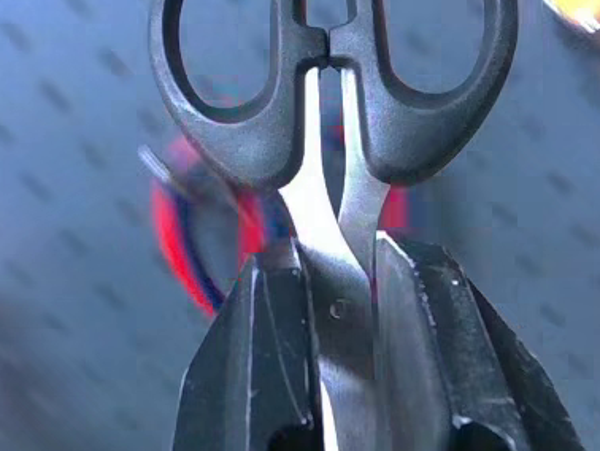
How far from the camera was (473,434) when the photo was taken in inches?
2.55

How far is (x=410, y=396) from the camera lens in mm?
77

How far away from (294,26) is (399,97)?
0.068ft

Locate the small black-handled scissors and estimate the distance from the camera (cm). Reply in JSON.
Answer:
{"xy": [335, 59], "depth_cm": 9.9}

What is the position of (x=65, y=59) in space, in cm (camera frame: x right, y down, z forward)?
(-8.2, -5.8, 21.4)

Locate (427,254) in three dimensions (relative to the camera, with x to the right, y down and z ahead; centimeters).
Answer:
(1.8, 0.4, 8.9)

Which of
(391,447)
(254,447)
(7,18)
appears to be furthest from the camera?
(7,18)

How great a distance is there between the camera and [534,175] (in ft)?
0.778

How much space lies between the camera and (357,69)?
98 mm

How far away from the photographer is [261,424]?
6.3 cm

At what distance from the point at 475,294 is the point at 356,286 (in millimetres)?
21

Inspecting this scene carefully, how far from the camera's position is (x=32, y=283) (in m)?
0.238

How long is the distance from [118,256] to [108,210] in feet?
0.060

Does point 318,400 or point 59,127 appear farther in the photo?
point 59,127

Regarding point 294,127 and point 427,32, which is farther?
point 427,32

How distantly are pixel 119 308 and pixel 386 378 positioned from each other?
0.566 feet

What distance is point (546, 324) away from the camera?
0.848ft

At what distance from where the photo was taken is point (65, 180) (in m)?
0.226
